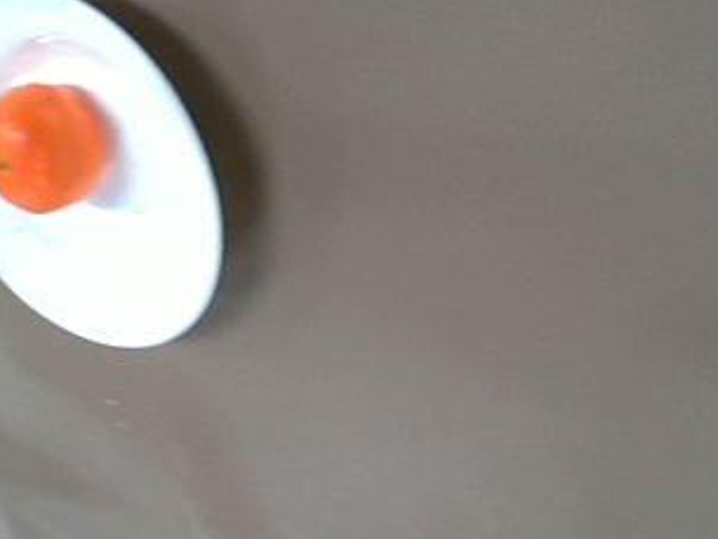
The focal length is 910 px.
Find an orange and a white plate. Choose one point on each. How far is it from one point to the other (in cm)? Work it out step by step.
Orange: at (38, 140), depth ≈ 49.0 cm
White plate: at (118, 264), depth ≈ 56.9 cm
Offset across the image ≈ 6.7 cm
Depth offset = 56.9 − 49.0 = 7.9 cm
Straight-line distance = √(offset across the image² + depth offset²) = √(6.7² + 7.9²) = 10.4 cm
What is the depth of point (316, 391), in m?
0.55
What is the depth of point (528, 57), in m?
0.38
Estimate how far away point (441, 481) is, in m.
0.53
